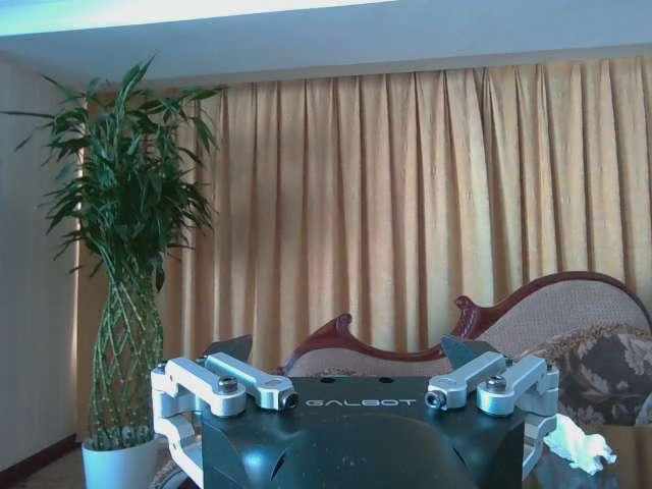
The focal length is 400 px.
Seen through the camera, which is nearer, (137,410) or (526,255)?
(137,410)

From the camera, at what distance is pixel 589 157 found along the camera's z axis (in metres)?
2.378

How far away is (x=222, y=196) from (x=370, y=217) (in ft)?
3.150

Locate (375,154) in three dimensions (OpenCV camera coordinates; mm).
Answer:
(300, -593, 2498)

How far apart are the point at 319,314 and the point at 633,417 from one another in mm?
1566

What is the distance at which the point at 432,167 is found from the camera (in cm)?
244.4

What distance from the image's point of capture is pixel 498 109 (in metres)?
2.442

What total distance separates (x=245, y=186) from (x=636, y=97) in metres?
2.429

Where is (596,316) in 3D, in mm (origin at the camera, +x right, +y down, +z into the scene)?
(1154, 286, 1704)

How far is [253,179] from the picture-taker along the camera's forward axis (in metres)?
2.581

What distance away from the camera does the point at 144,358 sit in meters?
1.851

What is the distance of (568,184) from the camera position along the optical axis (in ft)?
7.818

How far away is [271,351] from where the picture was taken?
8.260 feet

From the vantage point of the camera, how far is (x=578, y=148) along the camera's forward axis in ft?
7.830

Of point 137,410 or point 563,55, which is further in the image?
point 563,55

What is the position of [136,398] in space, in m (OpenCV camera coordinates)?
(-0.887, 0.693, 1.851)

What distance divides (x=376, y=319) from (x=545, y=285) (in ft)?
3.164

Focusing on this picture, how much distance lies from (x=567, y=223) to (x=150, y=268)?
233.8cm

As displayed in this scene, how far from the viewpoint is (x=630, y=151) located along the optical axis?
2346 millimetres

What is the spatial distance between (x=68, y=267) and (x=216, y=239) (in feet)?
3.177
